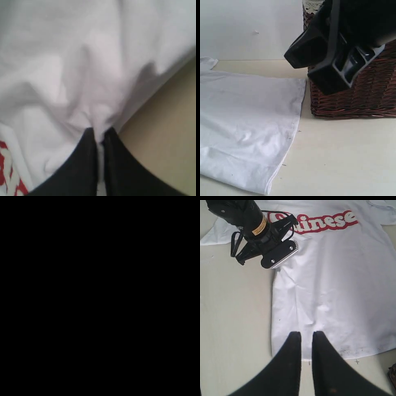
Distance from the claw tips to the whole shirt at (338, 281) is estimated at 40.8 cm.
